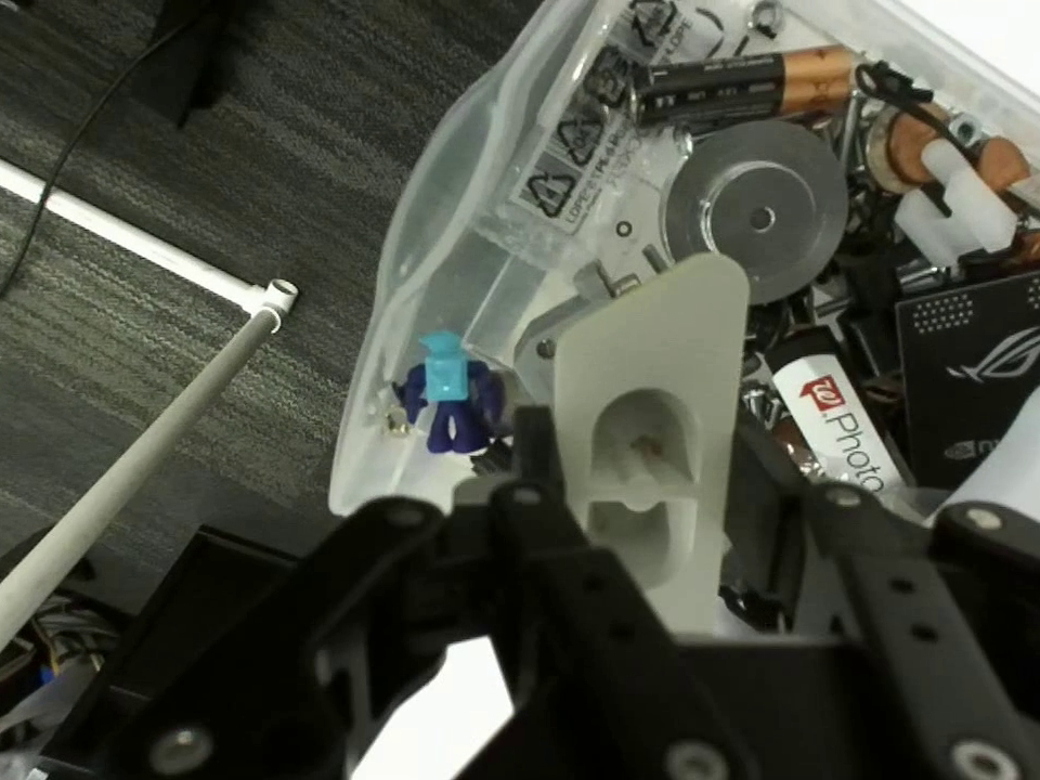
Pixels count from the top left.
Q: The length of the black-and-copper battery is what? Reply in plain English.
A: It's about 49 millimeters long.
Q: Give me the width of the black-and-copper battery, please. Reply in plain English.
A: Maybe 13 millimeters.
Q: Compute the depth of the black-and-copper battery in camera coordinates. Reply in plain English.
A: The camera is 178 millimeters from the black-and-copper battery.
